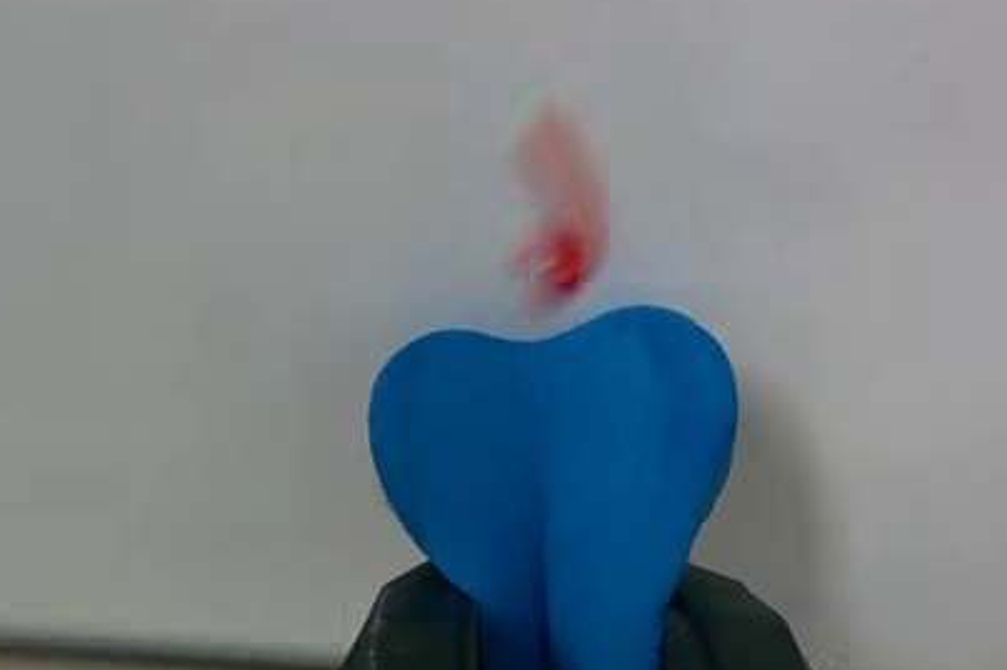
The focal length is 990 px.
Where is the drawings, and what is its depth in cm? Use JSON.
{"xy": [555, 218], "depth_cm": 10.3}
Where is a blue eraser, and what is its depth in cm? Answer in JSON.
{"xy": [555, 463], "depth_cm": 8.8}
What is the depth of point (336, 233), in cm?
10.5
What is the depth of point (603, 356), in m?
0.090
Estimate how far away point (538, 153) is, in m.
0.099
